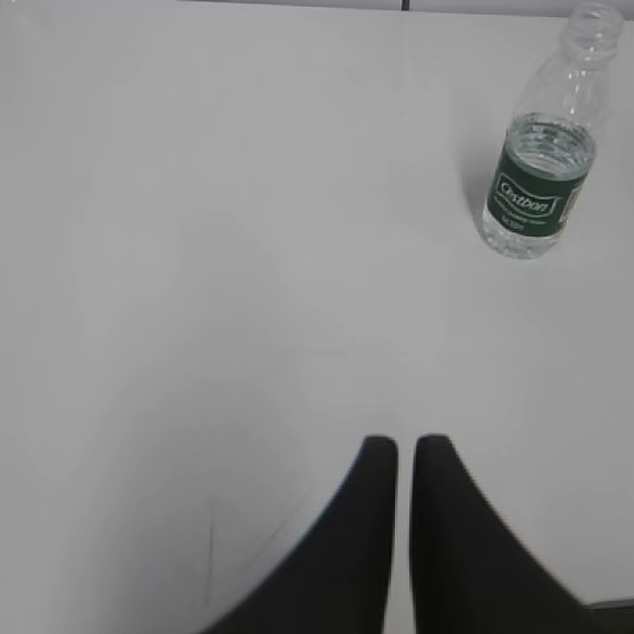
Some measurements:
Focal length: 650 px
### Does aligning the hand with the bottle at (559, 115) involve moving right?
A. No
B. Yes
B. Yes

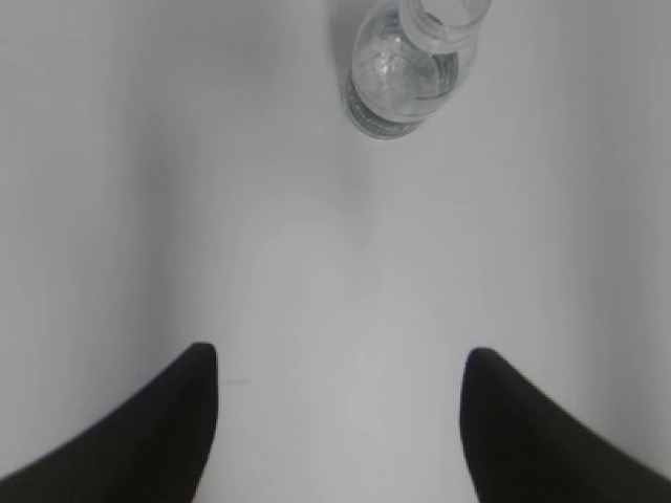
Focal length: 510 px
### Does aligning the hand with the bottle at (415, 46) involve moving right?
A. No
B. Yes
B. Yes

